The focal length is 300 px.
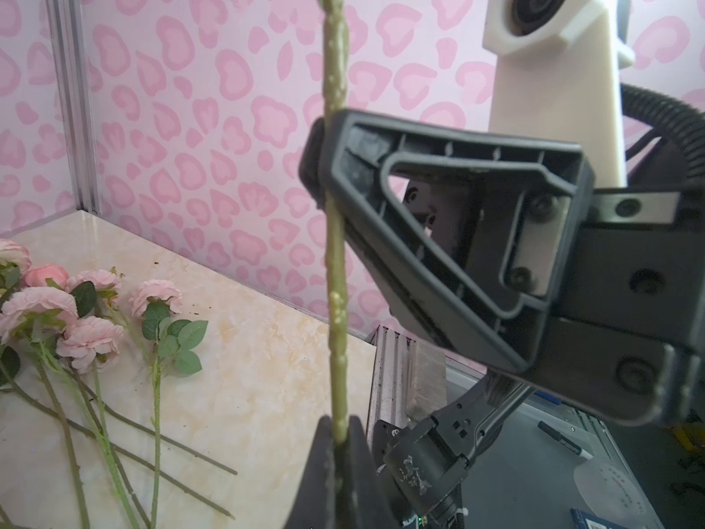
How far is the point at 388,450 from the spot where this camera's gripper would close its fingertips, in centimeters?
30.7

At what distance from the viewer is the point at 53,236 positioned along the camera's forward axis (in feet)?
1.761

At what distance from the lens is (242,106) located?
1.728ft

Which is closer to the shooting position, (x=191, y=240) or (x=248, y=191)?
(x=248, y=191)

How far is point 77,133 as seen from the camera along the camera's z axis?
56.0cm

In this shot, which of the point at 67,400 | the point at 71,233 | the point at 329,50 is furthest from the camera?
the point at 71,233

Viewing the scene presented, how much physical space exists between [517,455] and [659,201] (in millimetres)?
641

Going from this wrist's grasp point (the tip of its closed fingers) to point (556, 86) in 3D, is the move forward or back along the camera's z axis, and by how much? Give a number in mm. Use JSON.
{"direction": "forward", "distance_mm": 18}

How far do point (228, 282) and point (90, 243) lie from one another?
0.878 feet

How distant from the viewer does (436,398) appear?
555 mm

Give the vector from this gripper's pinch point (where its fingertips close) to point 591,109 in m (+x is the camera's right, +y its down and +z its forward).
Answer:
(0.088, -0.101, 0.013)

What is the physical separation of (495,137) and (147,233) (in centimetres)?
80.7

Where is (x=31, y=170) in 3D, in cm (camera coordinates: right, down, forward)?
(-60.5, -16.5, 52.5)

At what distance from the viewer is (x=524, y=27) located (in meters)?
0.110

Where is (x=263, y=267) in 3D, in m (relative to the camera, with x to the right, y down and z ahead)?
(-0.213, 0.007, 0.688)

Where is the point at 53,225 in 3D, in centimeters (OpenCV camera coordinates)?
(-59.2, -7.2, 55.3)

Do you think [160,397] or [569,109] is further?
[160,397]

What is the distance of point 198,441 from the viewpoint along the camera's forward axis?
1.266 ft

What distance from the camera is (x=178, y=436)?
38.1cm

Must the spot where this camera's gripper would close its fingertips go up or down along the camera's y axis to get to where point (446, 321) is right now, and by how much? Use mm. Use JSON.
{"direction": "up", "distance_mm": 35}

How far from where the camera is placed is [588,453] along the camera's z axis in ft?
2.106

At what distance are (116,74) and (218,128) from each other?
0.670 feet

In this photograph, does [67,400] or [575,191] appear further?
[67,400]

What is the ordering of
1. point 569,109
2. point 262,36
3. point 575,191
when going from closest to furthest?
point 575,191, point 569,109, point 262,36

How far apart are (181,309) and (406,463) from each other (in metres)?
0.439

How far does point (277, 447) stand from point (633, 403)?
0.444 metres

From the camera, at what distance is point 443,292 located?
79mm
